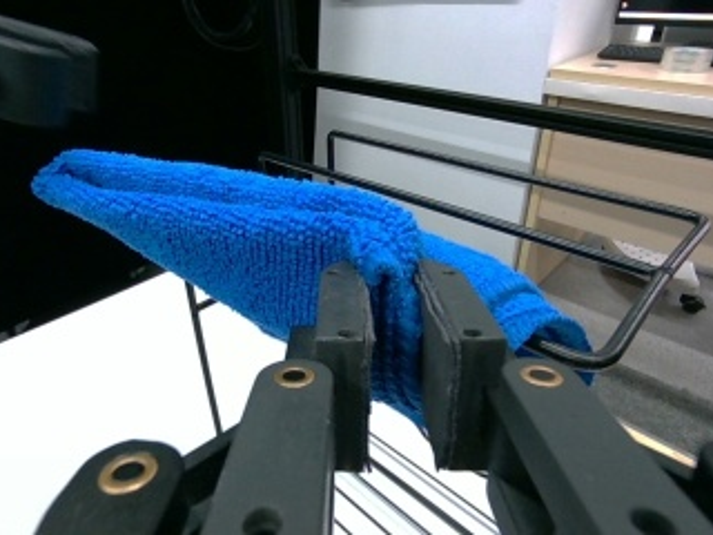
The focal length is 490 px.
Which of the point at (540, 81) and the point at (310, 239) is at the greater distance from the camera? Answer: the point at (540, 81)
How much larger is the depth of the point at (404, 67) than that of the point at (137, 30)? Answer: 0.7 feet
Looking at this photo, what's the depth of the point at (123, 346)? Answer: 1.7 feet
